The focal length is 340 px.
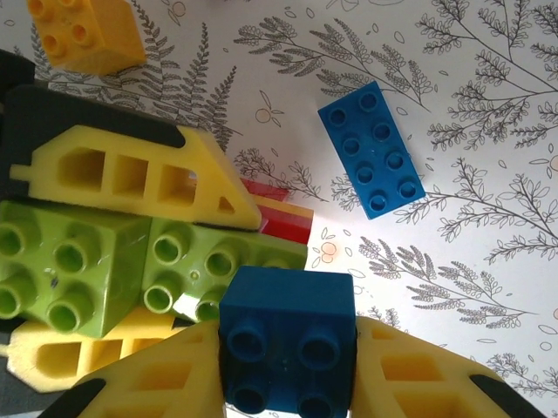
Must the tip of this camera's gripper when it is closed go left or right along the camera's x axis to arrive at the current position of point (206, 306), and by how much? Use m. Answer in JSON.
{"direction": "left", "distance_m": 0.024}

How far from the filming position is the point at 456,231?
19.4cm

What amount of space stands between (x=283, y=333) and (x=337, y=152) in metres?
0.116

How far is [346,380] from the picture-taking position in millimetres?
78

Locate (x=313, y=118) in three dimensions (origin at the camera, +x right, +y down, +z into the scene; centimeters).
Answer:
(1.8, -5.0, 19.0)

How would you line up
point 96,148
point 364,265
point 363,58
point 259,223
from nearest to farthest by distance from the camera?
point 96,148, point 259,223, point 363,58, point 364,265

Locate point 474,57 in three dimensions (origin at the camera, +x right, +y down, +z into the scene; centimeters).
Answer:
(9.8, -7.7, 17.1)

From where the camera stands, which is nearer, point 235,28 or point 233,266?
point 233,266

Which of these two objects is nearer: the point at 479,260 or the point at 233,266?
the point at 233,266

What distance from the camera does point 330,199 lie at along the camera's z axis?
0.655 ft

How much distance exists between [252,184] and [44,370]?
13.2 cm

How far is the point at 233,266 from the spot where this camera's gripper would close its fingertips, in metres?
0.025

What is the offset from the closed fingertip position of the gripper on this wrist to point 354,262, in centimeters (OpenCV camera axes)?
(4.3, -0.3, 11.4)

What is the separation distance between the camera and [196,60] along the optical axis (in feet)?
0.625

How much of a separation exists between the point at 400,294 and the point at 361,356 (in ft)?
0.494

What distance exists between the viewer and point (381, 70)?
178mm

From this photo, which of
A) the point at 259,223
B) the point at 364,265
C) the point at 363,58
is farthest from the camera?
the point at 364,265

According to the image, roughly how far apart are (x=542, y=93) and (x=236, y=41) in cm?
16.1

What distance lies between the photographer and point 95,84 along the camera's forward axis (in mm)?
202

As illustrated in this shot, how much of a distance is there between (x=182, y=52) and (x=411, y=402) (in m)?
0.196

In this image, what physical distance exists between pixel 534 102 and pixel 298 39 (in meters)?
0.126

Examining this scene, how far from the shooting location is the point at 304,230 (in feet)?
0.401

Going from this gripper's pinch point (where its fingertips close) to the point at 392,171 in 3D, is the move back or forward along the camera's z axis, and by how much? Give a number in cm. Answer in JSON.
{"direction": "forward", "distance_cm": 7.4}

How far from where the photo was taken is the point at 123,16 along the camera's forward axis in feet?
0.585

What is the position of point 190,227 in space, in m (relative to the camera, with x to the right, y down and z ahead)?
(-0.027, 0.006, 0.100)

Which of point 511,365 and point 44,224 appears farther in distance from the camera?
point 511,365

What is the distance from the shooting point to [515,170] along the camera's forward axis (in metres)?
0.181
